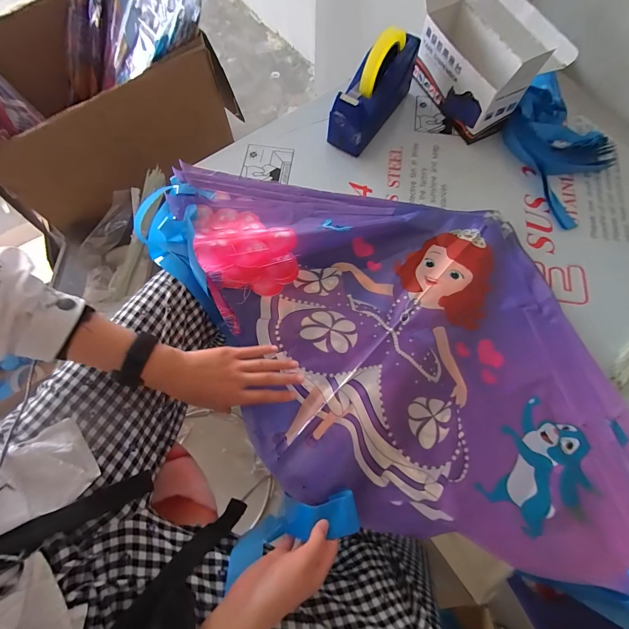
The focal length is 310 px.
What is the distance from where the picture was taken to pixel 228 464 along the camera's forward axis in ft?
2.737

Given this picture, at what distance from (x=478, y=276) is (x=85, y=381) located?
1.918 feet

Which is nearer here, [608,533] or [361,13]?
[608,533]

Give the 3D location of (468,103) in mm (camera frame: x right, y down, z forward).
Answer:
(278, -380, 555)

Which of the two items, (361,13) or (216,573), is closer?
(216,573)

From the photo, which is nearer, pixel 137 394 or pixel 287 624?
pixel 287 624

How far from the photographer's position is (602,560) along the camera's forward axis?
38.7 cm

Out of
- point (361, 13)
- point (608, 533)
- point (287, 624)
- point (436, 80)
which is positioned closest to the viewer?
point (287, 624)

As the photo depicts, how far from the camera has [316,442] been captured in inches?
16.70

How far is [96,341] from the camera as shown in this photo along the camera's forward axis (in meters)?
0.338

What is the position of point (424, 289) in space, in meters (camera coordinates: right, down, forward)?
(0.174, -0.040, 0.488)

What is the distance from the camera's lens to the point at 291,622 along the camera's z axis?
1.094ft

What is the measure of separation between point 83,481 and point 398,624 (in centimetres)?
40.6

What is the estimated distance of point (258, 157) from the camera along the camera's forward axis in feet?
1.926

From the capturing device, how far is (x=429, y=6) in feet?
1.806

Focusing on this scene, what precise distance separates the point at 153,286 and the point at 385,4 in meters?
1.252

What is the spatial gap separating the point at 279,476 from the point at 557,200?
66.4 centimetres

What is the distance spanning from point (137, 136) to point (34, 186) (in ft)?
0.945

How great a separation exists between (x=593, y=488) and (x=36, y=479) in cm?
67.1

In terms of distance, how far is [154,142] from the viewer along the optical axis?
2.442 feet

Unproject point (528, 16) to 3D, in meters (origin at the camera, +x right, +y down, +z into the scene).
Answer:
(0.385, -0.537, 0.555)

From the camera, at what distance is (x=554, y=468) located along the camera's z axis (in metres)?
0.419

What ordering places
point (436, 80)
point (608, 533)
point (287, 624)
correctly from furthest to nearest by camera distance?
point (436, 80)
point (608, 533)
point (287, 624)
